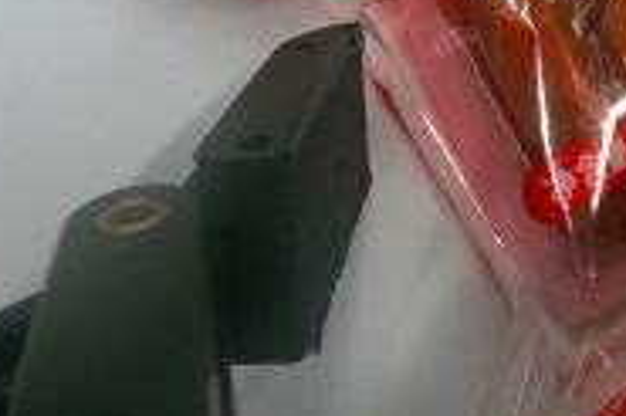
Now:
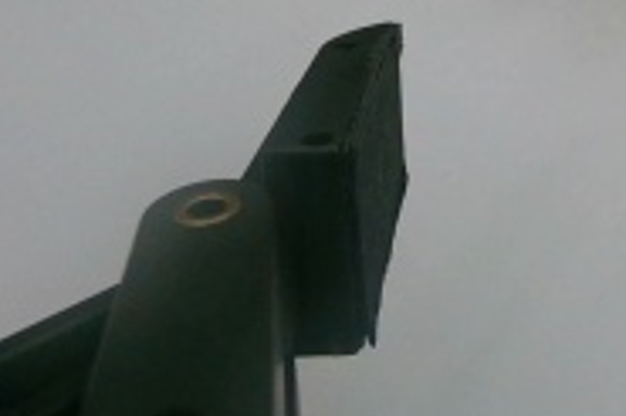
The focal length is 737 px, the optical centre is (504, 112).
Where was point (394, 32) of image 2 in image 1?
on the gripper
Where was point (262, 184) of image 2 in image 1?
on the gripper
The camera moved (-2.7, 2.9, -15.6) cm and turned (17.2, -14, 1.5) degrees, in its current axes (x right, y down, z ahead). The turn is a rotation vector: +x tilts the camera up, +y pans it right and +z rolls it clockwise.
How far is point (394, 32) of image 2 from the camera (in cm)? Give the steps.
In image 1: it moves with the camera, so can't triangulate
Depth ≈ 11.1 cm
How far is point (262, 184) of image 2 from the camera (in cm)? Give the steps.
In image 1: it moves with the camera, so can't triangulate
Depth ≈ 8.0 cm
